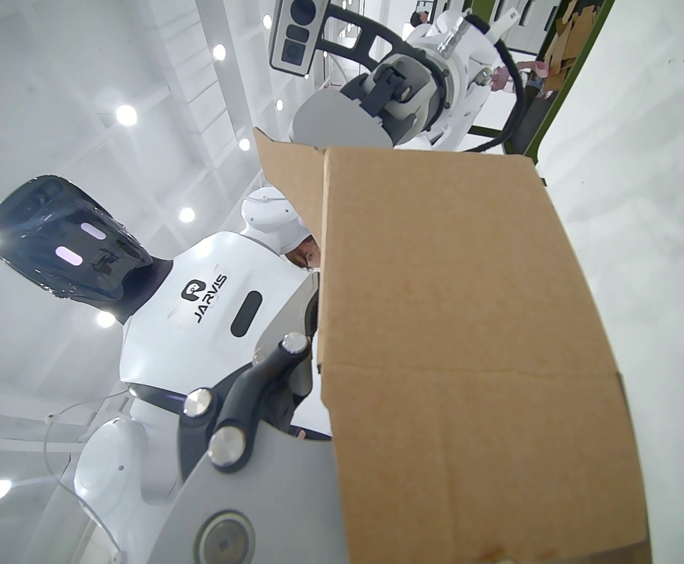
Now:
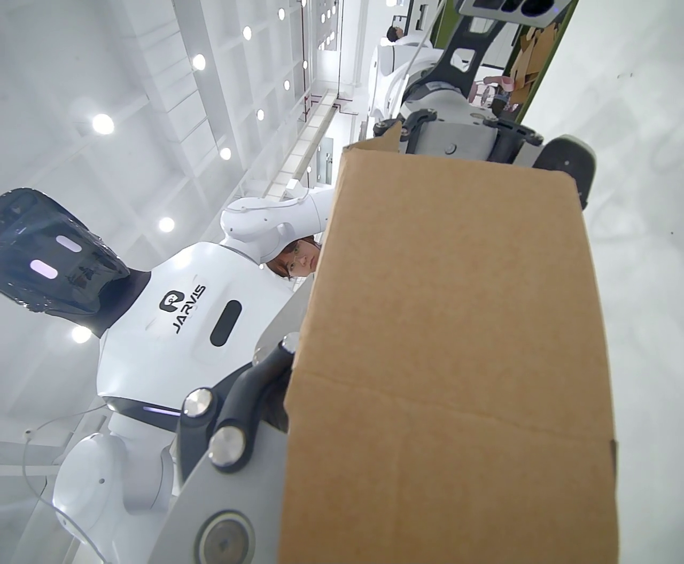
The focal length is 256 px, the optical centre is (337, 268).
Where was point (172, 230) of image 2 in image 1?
[192, 221]
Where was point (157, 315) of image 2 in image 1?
[179, 304]
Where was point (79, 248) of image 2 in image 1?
[103, 235]
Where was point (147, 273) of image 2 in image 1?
[170, 262]
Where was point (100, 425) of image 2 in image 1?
[123, 405]
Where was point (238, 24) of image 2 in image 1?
[258, 13]
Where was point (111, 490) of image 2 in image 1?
[130, 476]
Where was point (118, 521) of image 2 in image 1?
[136, 507]
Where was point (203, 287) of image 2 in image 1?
[224, 277]
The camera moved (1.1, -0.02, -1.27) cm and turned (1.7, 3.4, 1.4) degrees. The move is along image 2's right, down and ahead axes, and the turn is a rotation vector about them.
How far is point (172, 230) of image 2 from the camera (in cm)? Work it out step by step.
Same point in image 1: (192, 221)
Lens distortion: small
Corrected for the turn = (192, 221) rotated by (-1.7, -3.4, -1.4) degrees = (171, 231)
Shift in x = 171 - 172 = -1 px, too small to triangulate
Estimated depth ≈ 444.2 cm
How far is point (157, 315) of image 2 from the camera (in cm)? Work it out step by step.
Same point in image 1: (179, 304)
Lens distortion: small
Corrected for the turn = (179, 304) rotated by (-1.7, -3.4, -1.4) degrees = (157, 318)
Shift in y = 318 - 315 = 3 px, too small to triangulate
Estimated depth ≈ 33.3 cm
